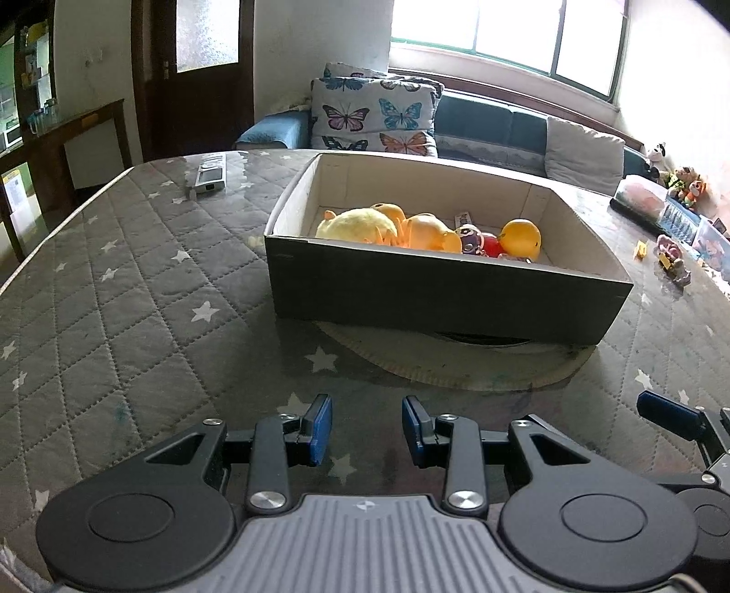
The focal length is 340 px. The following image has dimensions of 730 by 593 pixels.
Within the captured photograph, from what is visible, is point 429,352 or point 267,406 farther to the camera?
point 429,352

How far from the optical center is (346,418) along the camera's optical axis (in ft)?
0.636

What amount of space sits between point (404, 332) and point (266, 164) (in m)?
0.408

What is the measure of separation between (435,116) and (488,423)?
182.9cm

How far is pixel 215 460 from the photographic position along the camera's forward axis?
2.98 inches

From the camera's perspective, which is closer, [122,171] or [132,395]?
[132,395]

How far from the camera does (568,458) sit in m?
0.072

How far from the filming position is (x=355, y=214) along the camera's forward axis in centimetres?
23.1

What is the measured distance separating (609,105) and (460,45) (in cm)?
137.1

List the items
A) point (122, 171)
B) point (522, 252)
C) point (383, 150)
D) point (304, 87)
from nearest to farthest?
point (522, 252), point (383, 150), point (304, 87), point (122, 171)

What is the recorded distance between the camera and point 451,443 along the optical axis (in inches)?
3.48

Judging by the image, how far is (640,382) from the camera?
22.3 centimetres

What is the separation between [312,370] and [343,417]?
0.131ft

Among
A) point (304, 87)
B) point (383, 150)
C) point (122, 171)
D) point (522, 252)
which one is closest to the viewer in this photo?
point (522, 252)

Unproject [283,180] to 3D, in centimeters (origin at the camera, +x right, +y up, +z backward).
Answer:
(-11.8, 19.8, -44.0)

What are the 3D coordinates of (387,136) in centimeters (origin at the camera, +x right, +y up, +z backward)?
(9.4, 86.1, -141.3)

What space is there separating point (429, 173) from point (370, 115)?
4.297ft

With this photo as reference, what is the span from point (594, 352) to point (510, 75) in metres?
2.603

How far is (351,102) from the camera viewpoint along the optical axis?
53.09 inches

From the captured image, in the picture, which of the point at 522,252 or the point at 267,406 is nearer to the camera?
the point at 267,406

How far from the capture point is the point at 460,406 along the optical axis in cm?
20.5

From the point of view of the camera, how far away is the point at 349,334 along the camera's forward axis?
241mm

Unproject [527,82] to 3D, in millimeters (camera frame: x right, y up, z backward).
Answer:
(1206, 1805, -1874)
